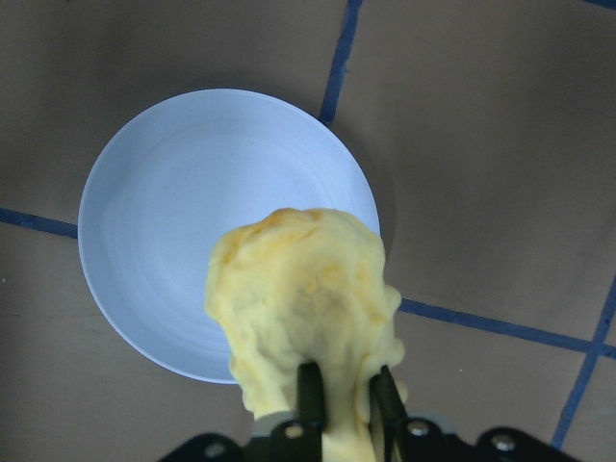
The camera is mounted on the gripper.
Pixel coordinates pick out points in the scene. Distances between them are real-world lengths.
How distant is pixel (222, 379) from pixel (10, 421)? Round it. 18 cm
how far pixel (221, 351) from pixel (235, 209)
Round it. 11 cm
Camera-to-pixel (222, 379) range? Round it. 32 cm
